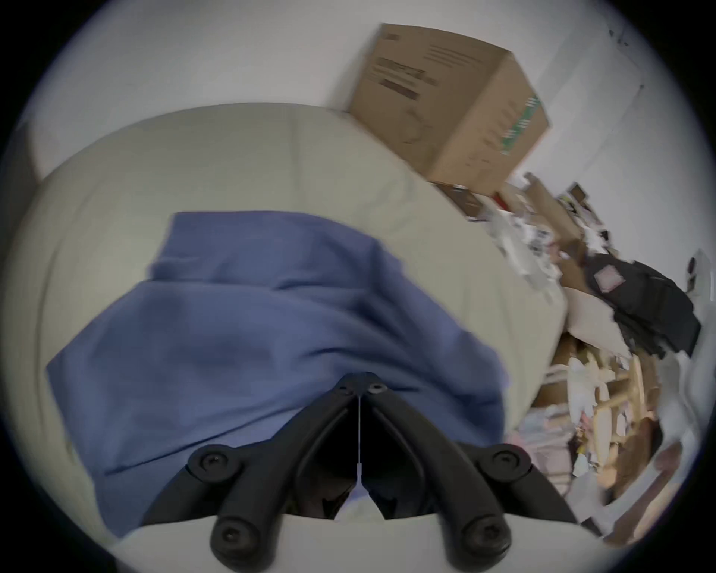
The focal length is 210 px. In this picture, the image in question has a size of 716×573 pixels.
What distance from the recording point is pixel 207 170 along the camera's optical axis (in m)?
0.29

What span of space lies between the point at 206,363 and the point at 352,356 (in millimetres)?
149

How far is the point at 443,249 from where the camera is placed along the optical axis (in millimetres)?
391

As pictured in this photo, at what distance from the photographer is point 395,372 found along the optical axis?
22.0 centimetres

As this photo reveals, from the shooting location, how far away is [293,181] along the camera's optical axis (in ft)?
1.12

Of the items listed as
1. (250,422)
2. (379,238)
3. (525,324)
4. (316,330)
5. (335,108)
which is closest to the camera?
(250,422)

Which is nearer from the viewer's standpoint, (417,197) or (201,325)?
(201,325)

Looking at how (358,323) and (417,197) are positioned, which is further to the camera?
(417,197)

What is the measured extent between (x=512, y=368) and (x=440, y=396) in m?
0.20

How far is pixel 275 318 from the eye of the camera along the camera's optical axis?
202mm

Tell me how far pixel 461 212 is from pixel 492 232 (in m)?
0.13

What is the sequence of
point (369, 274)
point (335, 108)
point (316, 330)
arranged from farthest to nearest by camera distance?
1. point (335, 108)
2. point (369, 274)
3. point (316, 330)

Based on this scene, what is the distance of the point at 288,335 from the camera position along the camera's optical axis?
201 mm

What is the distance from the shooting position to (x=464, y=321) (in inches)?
12.21

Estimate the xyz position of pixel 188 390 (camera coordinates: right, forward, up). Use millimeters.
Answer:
(-155, 138, -94)

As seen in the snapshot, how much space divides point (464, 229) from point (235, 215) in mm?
493

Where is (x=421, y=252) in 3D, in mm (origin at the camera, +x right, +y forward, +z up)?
(110, 358, 62)

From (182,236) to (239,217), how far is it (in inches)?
3.27

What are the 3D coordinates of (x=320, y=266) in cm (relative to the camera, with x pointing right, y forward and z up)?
(-4.7, 25.6, 2.6)

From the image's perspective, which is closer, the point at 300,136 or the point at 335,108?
the point at 300,136

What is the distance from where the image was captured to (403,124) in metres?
0.56

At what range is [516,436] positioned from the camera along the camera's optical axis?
232 mm

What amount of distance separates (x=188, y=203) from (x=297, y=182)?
0.630ft
